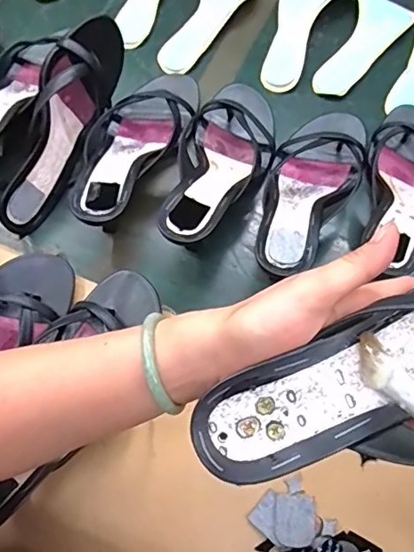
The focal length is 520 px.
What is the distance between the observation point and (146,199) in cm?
57.6

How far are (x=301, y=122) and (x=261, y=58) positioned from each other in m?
0.109

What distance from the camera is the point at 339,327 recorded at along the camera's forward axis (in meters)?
0.271

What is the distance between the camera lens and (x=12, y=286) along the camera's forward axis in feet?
1.532

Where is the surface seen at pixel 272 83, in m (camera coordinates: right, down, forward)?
(0.079, -0.232, 0.641)

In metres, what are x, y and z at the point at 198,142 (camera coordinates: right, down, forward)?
(-0.009, -0.151, 0.597)

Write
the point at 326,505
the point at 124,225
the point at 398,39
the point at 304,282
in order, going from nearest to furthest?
the point at 304,282
the point at 326,505
the point at 124,225
the point at 398,39

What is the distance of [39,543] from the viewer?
405 millimetres

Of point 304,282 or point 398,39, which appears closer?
point 304,282

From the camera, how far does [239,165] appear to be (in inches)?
22.80

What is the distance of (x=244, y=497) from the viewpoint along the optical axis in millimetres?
416

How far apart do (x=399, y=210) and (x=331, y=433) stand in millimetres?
315

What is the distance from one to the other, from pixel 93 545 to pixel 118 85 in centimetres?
48.8

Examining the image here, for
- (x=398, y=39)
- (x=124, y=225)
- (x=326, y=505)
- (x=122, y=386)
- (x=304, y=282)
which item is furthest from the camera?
(x=398, y=39)

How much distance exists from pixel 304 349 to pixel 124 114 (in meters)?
0.421

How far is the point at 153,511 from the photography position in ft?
1.357

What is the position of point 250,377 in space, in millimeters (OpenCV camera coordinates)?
(23, 53, 269)

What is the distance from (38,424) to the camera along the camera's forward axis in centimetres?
30.3

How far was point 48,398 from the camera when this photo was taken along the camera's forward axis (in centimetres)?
29.7

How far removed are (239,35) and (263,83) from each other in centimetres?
8.5

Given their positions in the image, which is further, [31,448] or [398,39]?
[398,39]

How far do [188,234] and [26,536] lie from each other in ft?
0.937

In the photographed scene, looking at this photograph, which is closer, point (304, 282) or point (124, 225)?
point (304, 282)
